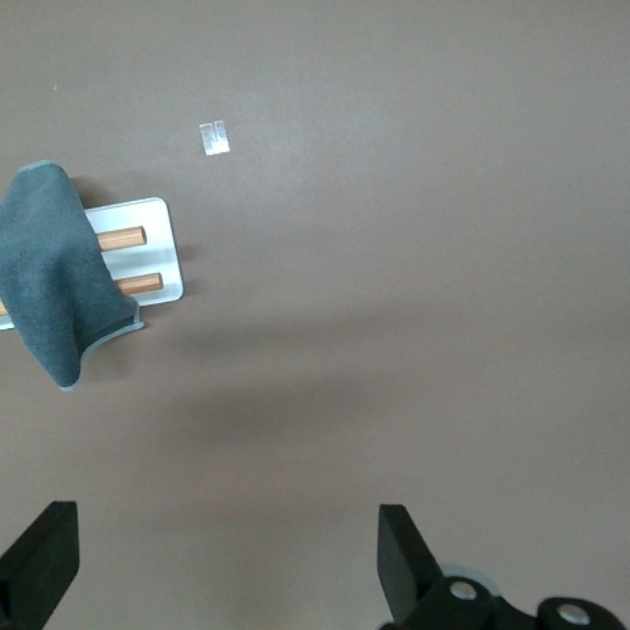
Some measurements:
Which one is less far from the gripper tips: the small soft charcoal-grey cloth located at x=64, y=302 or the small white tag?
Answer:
The small soft charcoal-grey cloth
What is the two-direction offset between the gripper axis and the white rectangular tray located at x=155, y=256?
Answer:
100 mm to the left / 96 mm up
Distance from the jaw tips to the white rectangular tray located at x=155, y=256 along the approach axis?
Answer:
367 mm
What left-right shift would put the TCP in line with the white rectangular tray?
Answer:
100 mm to the left
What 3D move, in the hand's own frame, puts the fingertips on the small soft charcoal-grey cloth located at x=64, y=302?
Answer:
148 mm to the left / 55 mm up / 247 mm forward
